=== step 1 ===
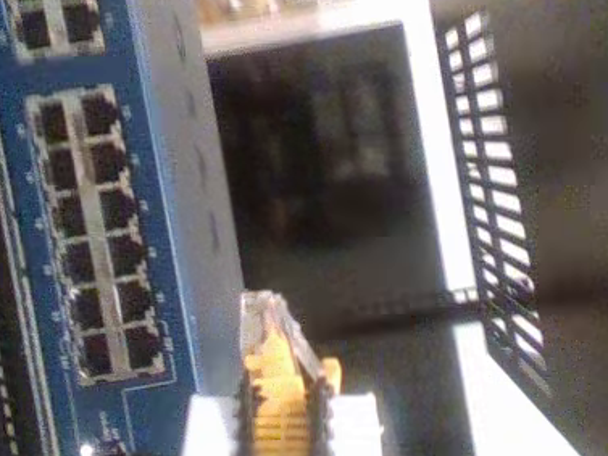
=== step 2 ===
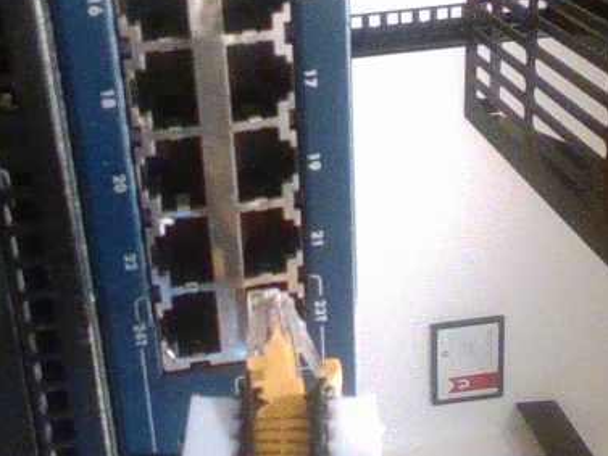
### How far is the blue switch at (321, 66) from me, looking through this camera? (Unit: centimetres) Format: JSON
{"value_cm": 15.2}

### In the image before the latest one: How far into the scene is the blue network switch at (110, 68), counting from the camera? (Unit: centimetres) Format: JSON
{"value_cm": 28.4}

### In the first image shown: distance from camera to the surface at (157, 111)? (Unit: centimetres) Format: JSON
{"value_cm": 28.9}

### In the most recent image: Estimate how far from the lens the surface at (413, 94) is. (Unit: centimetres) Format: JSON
{"value_cm": 378.4}

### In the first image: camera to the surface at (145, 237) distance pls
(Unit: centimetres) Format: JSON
{"value_cm": 28.9}

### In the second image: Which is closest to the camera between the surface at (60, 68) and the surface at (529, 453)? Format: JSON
{"value": "surface at (60, 68)"}

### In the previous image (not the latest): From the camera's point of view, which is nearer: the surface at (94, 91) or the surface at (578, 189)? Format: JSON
{"value": "surface at (94, 91)"}

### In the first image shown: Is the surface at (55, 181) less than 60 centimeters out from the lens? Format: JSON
{"value": true}

